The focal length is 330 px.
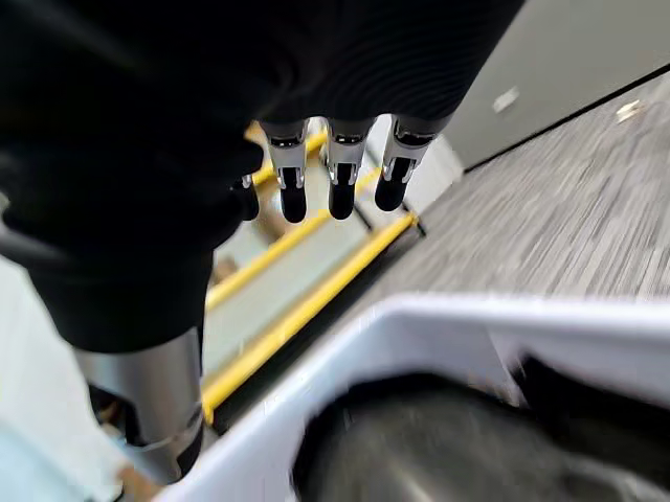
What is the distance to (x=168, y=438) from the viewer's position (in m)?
0.076

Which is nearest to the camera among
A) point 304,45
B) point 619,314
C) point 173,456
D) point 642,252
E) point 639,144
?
point 304,45

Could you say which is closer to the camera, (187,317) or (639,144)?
(187,317)

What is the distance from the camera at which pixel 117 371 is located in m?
0.067

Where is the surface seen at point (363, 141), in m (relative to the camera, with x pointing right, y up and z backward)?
(0.020, 0.056, -0.148)

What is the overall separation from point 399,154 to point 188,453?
0.131 meters

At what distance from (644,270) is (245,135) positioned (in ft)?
2.987

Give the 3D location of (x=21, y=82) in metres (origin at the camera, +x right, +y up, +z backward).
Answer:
(-0.038, 0.023, -0.041)

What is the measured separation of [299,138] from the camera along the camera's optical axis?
13.8 cm

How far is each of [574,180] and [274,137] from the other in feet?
4.395

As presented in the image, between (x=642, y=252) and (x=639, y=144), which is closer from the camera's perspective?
(x=642, y=252)

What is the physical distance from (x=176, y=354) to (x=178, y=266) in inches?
0.82

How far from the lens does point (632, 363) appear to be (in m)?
0.146

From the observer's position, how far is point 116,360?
65mm

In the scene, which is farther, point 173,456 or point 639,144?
point 639,144

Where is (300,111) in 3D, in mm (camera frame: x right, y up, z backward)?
(-5, 40, -85)

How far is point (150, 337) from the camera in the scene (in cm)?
6.5

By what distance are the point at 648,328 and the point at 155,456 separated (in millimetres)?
184

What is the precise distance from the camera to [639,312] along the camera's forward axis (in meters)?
0.142

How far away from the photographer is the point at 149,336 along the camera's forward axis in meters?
0.065

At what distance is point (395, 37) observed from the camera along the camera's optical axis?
0.063 metres

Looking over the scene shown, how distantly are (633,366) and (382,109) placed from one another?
16.2cm

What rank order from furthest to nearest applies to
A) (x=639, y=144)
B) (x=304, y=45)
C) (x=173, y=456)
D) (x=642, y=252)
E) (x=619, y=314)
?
(x=639, y=144) > (x=642, y=252) > (x=619, y=314) > (x=173, y=456) > (x=304, y=45)
